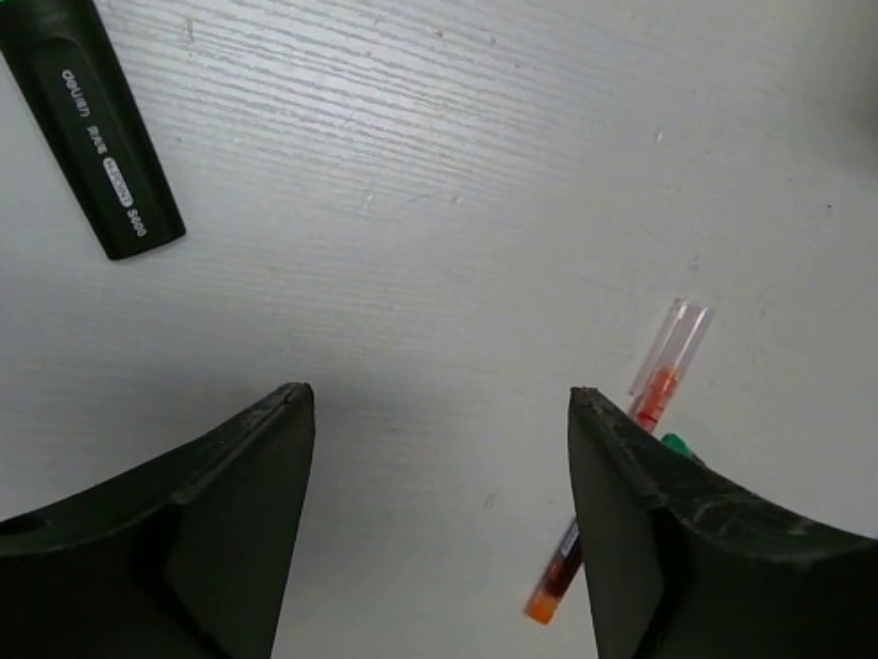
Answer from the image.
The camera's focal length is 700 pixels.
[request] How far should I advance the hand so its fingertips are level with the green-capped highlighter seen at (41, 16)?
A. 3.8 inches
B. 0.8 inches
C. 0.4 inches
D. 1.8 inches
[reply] A
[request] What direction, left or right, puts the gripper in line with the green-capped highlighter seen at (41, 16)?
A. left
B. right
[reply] A
